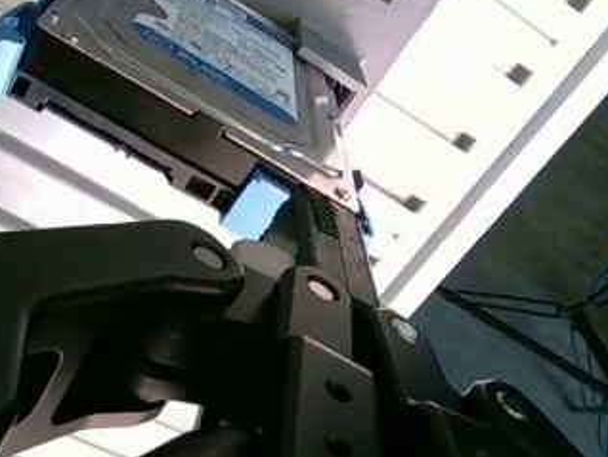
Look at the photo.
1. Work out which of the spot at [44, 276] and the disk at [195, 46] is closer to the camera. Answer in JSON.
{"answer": "spot at [44, 276]"}
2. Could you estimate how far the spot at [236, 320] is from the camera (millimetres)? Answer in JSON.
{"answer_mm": 111}
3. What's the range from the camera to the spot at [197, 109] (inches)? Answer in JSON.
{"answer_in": 8.0}
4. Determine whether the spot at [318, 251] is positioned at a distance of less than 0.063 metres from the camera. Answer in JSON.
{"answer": false}
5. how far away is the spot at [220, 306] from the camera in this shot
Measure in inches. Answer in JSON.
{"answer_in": 4.4}
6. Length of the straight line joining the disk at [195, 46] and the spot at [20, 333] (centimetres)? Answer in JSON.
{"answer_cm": 17.8}
